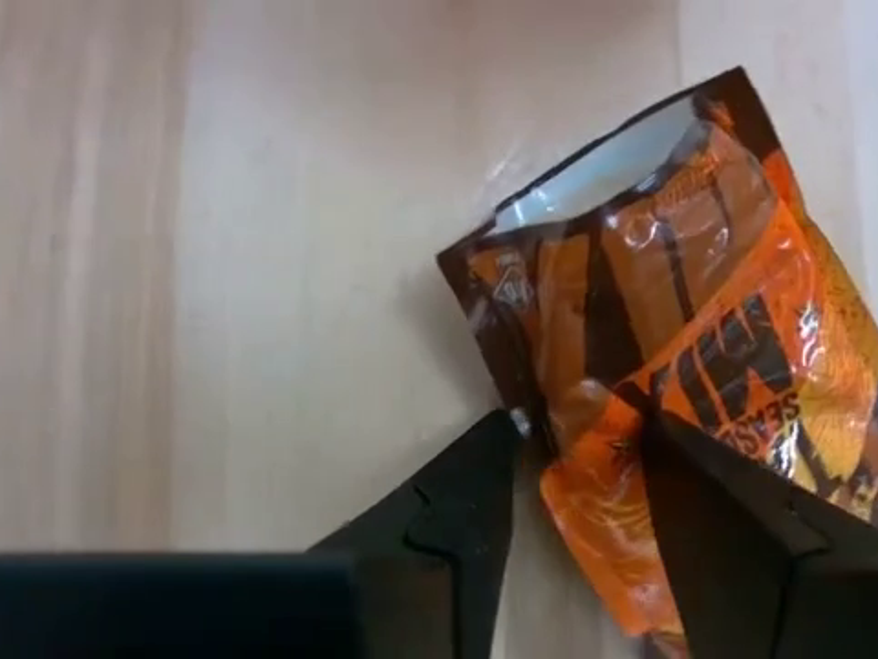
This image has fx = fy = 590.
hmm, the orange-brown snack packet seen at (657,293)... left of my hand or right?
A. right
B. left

A

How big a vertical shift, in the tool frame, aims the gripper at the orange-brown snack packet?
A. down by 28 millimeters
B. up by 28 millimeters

B

